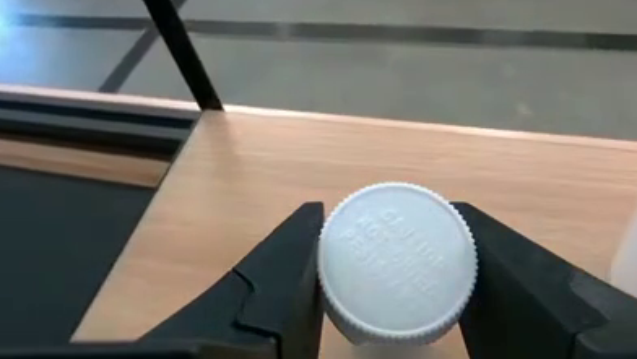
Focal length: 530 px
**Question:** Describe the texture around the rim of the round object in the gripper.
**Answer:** fine vertical ridges

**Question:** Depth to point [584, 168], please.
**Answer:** Approx. 16.7 centimeters.

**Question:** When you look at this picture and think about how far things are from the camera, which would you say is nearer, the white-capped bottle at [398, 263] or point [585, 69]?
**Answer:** The white-capped bottle at [398, 263].

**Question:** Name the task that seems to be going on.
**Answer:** gripping a capped container

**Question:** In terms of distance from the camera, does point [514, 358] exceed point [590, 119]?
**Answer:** Nope.

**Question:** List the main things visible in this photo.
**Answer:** A round white cap held between black gripper fingers, a light wood-grain surface, a dark bar, and a grey floor with dark lines are in view.

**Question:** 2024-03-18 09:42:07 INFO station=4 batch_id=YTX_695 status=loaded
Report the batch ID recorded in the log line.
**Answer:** The batch ID in the log line is YTX_695.

